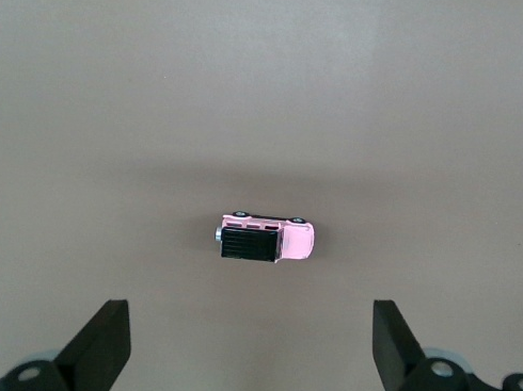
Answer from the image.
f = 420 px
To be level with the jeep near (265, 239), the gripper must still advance 36.5 cm.
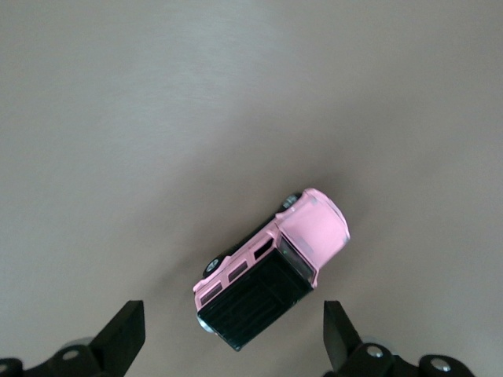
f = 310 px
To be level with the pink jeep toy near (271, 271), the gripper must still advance 3.9 cm.
